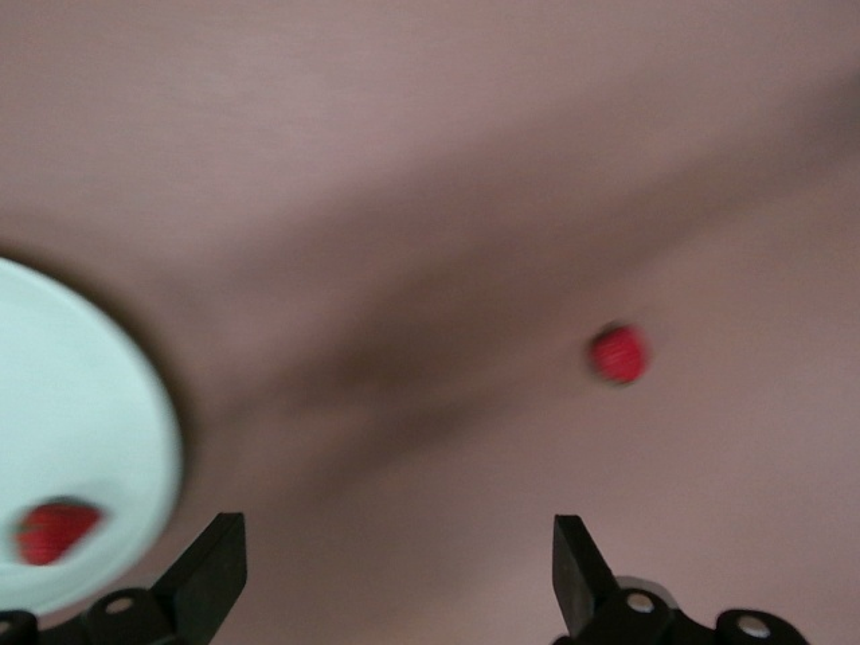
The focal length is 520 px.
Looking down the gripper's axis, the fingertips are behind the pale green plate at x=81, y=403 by 100 millimeters.
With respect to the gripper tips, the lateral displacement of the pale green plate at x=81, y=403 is 170 millimeters to the left.
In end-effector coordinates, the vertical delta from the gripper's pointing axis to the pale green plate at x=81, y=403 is 15 millimeters up.
